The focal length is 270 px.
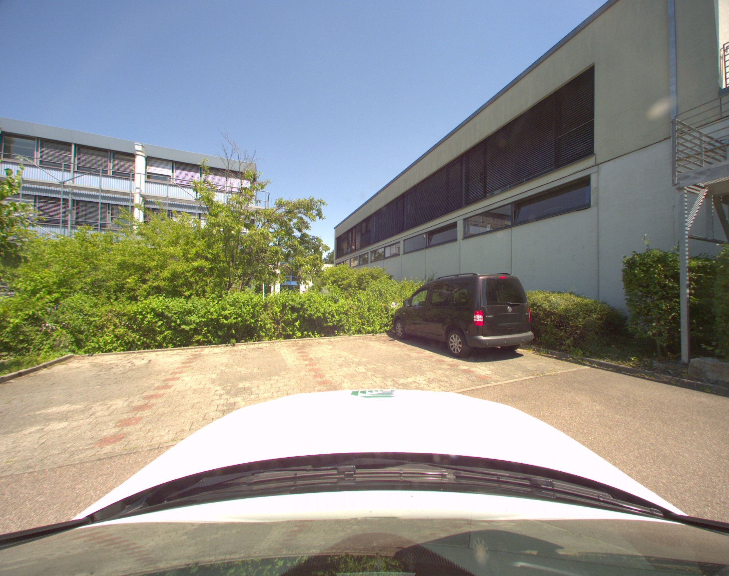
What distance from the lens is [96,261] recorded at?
804 cm

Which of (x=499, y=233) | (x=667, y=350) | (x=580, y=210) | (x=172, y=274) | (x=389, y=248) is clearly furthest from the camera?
(x=389, y=248)

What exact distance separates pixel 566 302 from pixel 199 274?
9.84 metres

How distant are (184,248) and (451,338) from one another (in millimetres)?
7796

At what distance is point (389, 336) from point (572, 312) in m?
4.91

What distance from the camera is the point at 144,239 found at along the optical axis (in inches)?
358

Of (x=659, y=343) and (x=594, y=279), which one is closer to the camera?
(x=659, y=343)

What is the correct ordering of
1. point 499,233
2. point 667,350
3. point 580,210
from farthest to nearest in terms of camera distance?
point 499,233 → point 580,210 → point 667,350

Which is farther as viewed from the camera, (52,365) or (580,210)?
(580,210)

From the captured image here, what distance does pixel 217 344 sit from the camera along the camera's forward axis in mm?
7463

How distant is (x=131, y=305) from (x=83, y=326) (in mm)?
1111

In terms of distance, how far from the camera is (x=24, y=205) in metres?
4.31

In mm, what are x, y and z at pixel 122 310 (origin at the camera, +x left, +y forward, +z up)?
(6335, 6980, -618)

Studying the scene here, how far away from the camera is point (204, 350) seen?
7026mm

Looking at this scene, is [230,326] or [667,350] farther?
[230,326]

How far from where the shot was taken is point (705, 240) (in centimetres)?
592

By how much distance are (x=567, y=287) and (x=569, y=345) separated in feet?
11.1

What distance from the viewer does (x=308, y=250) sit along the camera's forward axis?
12.0m

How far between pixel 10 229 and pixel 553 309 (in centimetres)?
1048

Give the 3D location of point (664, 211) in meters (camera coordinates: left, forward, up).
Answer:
(-6.92, 6.41, 1.74)

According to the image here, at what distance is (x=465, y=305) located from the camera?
19.3 feet

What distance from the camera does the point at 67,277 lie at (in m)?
7.49

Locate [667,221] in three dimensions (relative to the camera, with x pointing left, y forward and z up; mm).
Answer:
(-7062, 6470, 1521)
